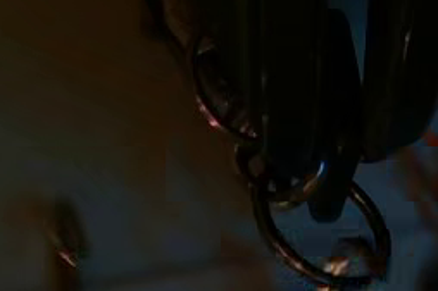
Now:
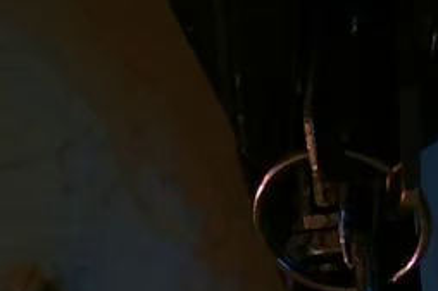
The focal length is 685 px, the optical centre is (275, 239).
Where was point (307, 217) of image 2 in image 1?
moved
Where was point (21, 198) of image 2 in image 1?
[19, 134]
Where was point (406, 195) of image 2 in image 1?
moved
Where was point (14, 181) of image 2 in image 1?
[11, 120]
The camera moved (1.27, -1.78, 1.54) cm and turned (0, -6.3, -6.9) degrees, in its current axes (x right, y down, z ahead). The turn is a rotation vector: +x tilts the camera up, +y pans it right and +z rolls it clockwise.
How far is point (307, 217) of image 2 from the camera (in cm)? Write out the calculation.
Match in image 1: it moved, so can't triangulate
Depth by eye ≈ 8.8 cm
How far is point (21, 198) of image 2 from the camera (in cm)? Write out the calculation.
Match in image 1: (19, 134)
Lens distortion: small
Corrected for the turn = (19, 134) rotated by (0, 6.3, 6.9) degrees = (115, 113)
Disparity in x = 115 − 21 = 94 px
Pixels from centre = 115 − 275 = -160 px
Depth = (focal length × move right − pixels from centre × move ahead) ÷ disparity = (685 × 1.27 − (-160) × 1.54) ÷ 94 = (869.95 − (-246.4)) ÷ 94 = 1116.35 ÷ 94 = 11.9 cm
